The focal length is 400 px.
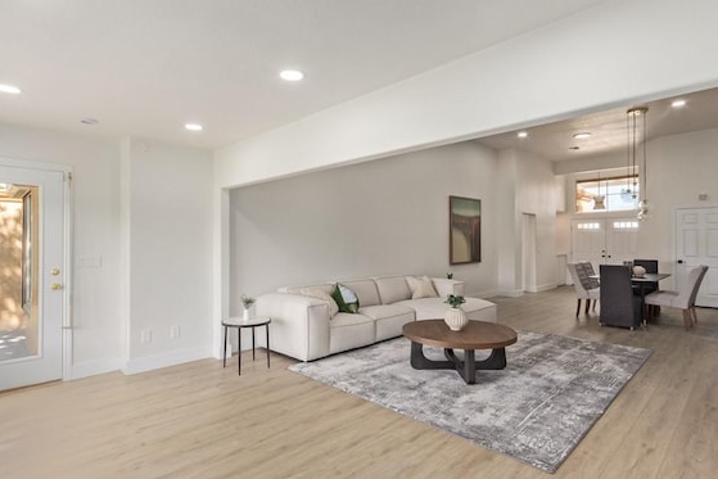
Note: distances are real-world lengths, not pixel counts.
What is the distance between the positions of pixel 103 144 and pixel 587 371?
558 centimetres

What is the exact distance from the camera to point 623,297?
609 centimetres

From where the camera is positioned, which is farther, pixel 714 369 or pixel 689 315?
pixel 689 315

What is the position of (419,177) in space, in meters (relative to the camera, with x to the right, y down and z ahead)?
(1.10, -1.14, 7.45)

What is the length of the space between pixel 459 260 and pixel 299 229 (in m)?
4.13

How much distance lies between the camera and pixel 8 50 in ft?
7.21

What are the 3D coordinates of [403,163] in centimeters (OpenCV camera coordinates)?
(78, -133, 709)

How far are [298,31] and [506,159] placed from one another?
8.35 m

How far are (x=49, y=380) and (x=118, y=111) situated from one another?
2780mm

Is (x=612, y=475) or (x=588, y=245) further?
(x=588, y=245)

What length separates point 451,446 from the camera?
2.71 meters

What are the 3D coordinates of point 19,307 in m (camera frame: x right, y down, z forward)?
(-3.30, 0.66, 3.75)

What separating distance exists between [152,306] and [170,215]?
103 centimetres

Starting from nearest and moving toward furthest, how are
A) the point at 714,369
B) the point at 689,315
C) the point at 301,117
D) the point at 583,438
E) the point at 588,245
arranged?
the point at 583,438
the point at 301,117
the point at 714,369
the point at 689,315
the point at 588,245

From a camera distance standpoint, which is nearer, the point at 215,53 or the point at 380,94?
the point at 215,53

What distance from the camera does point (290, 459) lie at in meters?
2.53

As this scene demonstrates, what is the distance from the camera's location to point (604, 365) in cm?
435

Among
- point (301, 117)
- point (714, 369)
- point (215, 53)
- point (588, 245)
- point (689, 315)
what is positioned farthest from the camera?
point (588, 245)

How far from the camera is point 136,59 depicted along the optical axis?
235cm

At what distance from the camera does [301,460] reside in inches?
99.2

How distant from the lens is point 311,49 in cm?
230

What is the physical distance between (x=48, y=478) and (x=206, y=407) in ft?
3.74

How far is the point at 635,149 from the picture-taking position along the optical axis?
9028 mm
